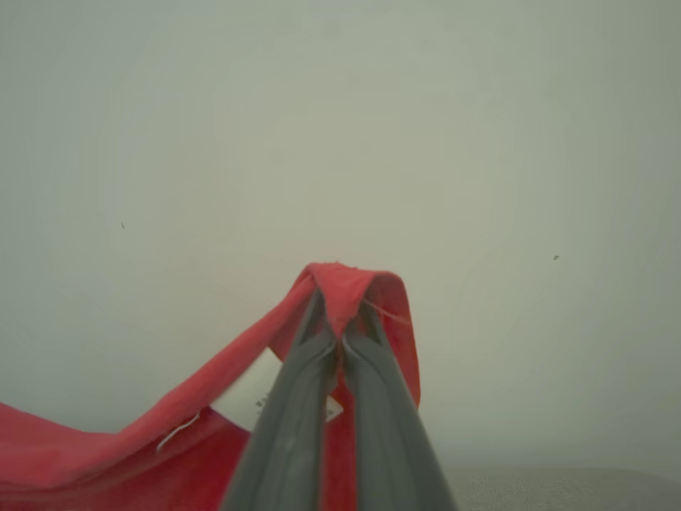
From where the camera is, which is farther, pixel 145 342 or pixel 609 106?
pixel 145 342

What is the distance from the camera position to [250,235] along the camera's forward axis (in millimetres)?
495

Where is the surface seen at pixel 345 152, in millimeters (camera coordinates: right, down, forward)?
(7, -130, 451)

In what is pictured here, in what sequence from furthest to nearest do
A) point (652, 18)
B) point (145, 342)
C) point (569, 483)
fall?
point (145, 342)
point (652, 18)
point (569, 483)

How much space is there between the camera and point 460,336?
1.523 feet

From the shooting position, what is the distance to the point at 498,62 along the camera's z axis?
388mm

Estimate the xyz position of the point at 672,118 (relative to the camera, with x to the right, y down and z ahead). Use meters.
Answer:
(0.361, -0.150, 0.358)

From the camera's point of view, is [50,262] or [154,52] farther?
[50,262]

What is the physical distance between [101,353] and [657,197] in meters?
0.809

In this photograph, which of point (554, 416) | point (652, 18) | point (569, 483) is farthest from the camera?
point (554, 416)

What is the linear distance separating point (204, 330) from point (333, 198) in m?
0.280

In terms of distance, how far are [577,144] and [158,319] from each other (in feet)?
2.008

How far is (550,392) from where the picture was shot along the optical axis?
45.5 cm

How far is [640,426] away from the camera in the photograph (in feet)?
1.439

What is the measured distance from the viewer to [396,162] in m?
0.440

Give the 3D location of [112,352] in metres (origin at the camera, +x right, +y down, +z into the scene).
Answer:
(-0.369, 0.157, 0.558)

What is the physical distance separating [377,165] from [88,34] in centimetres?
41.4

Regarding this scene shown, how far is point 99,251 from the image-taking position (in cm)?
53.6

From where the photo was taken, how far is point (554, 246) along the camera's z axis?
0.417 metres

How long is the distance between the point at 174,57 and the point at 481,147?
0.396 metres

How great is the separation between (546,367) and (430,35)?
443 millimetres

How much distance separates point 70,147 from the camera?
20.22 inches

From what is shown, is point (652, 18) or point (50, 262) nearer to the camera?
point (652, 18)
